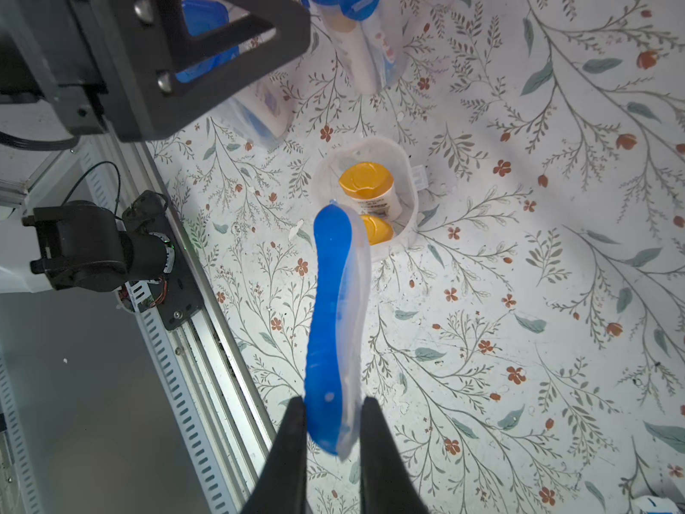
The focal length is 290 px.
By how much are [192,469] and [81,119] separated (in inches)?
17.75

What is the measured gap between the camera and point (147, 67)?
0.329 feet

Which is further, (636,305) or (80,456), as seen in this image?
(80,456)

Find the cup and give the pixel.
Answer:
(370, 142)

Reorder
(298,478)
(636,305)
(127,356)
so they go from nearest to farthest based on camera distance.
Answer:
(298,478) < (636,305) < (127,356)

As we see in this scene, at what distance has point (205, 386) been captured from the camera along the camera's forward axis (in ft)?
1.313

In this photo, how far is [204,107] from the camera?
0.117 meters

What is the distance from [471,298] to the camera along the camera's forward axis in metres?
0.313

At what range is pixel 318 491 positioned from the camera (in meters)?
0.350

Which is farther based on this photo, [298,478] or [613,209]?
[613,209]

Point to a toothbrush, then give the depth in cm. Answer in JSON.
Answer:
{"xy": [329, 310], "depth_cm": 10.0}

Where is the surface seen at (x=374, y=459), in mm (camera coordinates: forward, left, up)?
(69, -8, -45)

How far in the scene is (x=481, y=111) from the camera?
0.320m

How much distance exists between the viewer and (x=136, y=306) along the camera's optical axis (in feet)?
1.457

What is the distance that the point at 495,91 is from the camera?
1.040 ft

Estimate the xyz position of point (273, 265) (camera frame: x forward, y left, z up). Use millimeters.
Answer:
(381, 92, -10)

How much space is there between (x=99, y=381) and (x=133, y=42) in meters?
0.553

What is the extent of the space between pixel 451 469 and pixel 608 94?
1.272 feet

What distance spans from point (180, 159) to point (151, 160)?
6.2 cm
